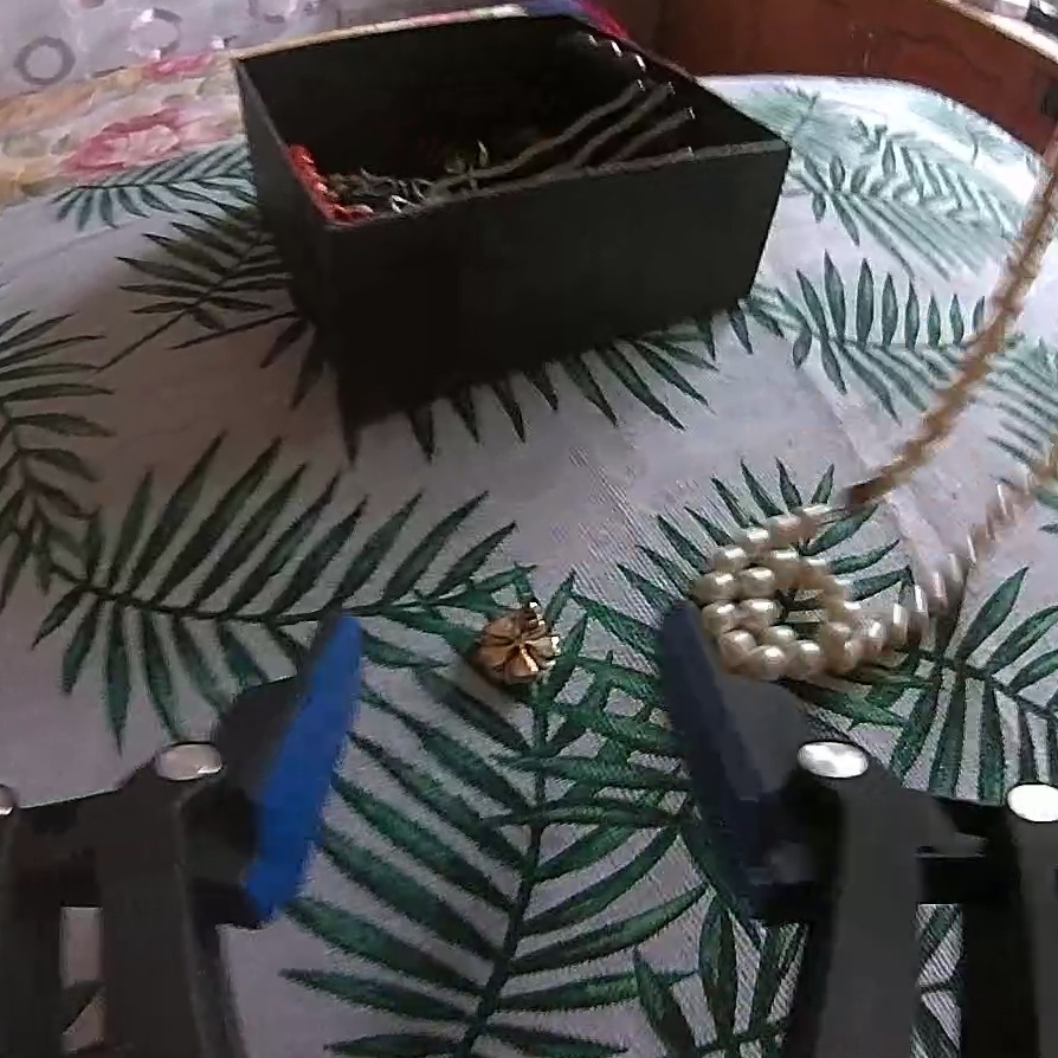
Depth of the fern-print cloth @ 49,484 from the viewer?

It's about 16.1 cm away.

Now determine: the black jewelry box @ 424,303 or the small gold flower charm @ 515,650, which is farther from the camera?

I'd go with the black jewelry box.

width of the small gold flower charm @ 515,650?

My estimate is 1.6 cm.

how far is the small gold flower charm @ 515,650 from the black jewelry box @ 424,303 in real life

~7.7 cm

